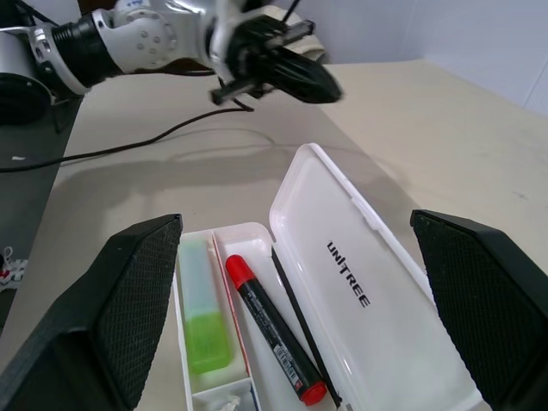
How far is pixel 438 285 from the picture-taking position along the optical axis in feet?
0.287

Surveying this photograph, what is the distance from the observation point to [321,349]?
0.233 metres

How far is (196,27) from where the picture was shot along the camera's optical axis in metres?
0.290

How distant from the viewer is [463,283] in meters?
0.077

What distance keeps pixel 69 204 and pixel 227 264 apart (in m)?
0.190

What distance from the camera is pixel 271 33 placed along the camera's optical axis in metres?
0.275

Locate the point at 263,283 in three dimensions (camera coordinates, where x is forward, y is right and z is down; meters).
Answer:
(0.277, -0.009, 0.063)

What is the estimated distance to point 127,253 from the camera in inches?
2.71

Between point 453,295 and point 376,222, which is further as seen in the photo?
point 376,222

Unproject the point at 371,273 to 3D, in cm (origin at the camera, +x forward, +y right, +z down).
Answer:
(20.8, 6.0, 4.2)

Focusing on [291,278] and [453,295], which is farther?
[291,278]

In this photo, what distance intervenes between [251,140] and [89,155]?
20.4cm

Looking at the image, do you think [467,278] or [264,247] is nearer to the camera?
[467,278]

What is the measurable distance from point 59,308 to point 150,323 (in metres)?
0.021

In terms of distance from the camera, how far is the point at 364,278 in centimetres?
21.3

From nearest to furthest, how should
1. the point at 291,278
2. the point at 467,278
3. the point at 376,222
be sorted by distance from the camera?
the point at 467,278 → the point at 376,222 → the point at 291,278

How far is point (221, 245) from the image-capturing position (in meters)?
0.309

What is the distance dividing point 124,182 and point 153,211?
6.7cm

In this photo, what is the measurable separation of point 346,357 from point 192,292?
0.395 ft

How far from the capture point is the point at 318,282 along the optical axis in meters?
0.253

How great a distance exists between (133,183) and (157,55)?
0.143 meters

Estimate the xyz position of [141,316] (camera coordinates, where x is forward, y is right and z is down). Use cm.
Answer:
(7.1, -2.8, 2.3)

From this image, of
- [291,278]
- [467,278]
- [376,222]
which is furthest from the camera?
[291,278]
